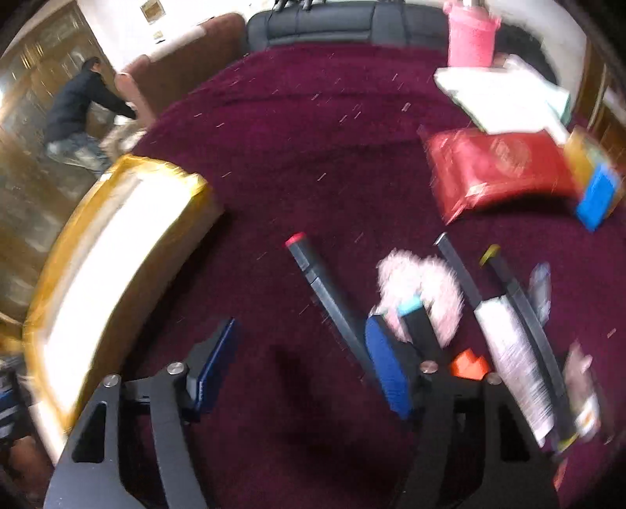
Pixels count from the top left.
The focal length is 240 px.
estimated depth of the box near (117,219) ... 22.7cm
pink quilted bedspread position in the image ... pink quilted bedspread not found
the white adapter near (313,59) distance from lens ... not found
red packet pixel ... (497,168)
